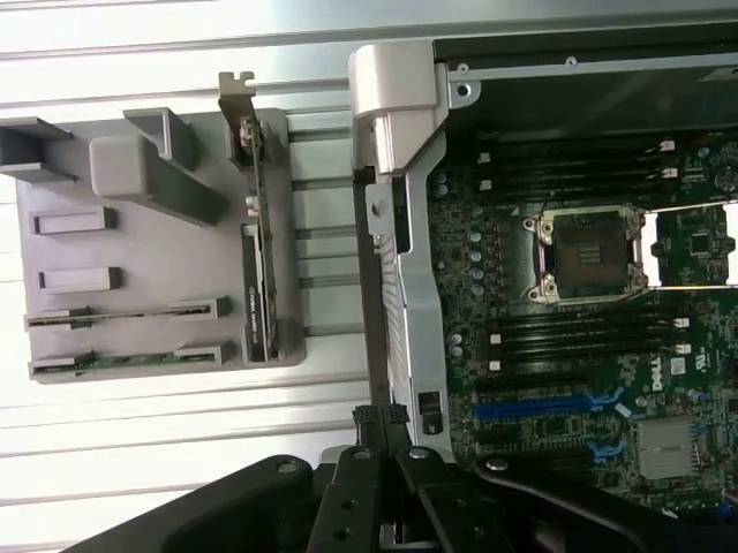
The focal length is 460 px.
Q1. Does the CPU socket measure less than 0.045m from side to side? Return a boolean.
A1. false

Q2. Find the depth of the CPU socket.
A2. 0.355m

